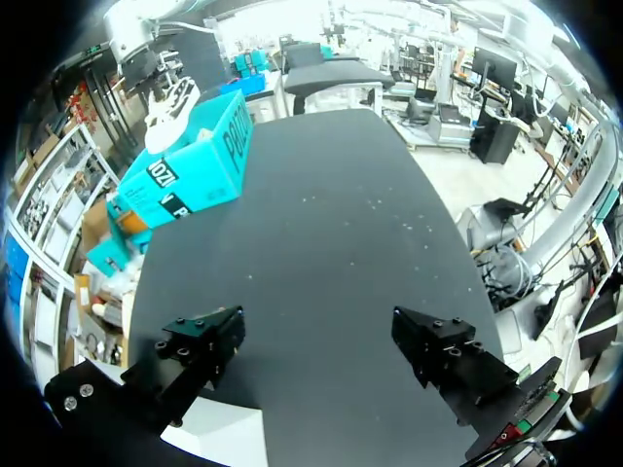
Query: Now find how far the spot at pixel (395, 175) is from the black table @ (321, 196). No need to be exact. Spell it out.
Result: one hundred sixty-eight millimetres
Query: Now find how far the spot at pixel (362, 153) is from the spot at pixel (159, 259). No need to be exact. Spell it out.
Result: five hundred thirty-six millimetres
Query: Now find how far the spot at pixel (363, 119) is from the spot at pixel (380, 382). No need to be exact. Spell it out.
Result: six hundred eighty-five millimetres
Query: Now find how far the spot at pixel (491, 278) is from the spot at pixel (208, 109). No need to be exact. Spell it out.
Result: one thousand four hundred forty-six millimetres
Query: Please report the distance between the lens and the black table @ (321, 196). No need to be exact. Spell it out.
Result: three hundred ninety millimetres
Query: Which of these two is further from the camera: the spot at pixel (380, 382), the spot at pixel (362, 153)?
Result: the spot at pixel (362, 153)
Query: Which is the far one, the spot at pixel (208, 109) or the spot at pixel (395, 175)?
Result: the spot at pixel (208, 109)
Query: which is nearer, the spot at pixel (363, 119) or the spot at pixel (159, 259)
Result: the spot at pixel (159, 259)
